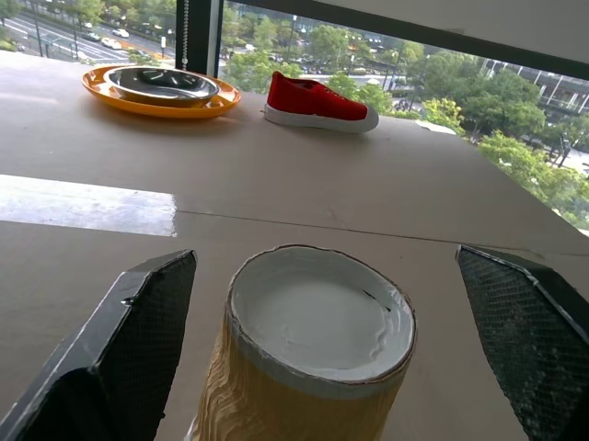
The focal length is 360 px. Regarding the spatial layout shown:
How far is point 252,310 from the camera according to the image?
8.9cm

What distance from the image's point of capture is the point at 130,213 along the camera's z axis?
0.26m

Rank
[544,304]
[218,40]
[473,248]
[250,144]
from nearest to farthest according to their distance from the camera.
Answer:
1. [544,304]
2. [473,248]
3. [250,144]
4. [218,40]

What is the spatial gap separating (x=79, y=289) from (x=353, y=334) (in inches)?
6.46

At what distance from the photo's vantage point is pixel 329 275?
0.339ft

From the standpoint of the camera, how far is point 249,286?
94 millimetres

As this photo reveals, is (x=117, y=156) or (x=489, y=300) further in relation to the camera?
(x=117, y=156)

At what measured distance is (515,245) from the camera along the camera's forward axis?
13.90 inches

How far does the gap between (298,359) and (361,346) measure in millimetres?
17

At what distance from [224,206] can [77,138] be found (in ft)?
0.58

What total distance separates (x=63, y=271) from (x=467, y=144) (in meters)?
0.68

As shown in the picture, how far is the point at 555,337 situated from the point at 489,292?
21 mm

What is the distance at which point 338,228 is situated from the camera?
12.04 inches

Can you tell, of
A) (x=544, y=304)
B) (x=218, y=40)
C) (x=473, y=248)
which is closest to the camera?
(x=544, y=304)

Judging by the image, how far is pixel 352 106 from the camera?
529 mm

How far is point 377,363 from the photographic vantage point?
0.274 feet

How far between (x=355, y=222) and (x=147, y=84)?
35.1 centimetres

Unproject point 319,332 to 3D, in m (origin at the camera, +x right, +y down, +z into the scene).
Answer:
(0.007, 0.025, 0.087)

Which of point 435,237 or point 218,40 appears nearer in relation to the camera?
point 435,237

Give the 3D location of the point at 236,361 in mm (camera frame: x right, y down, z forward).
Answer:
(-12, 32, 86)

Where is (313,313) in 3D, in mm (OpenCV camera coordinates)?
(6, 22, 92)

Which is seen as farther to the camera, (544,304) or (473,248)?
(473,248)

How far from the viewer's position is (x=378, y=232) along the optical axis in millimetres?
312
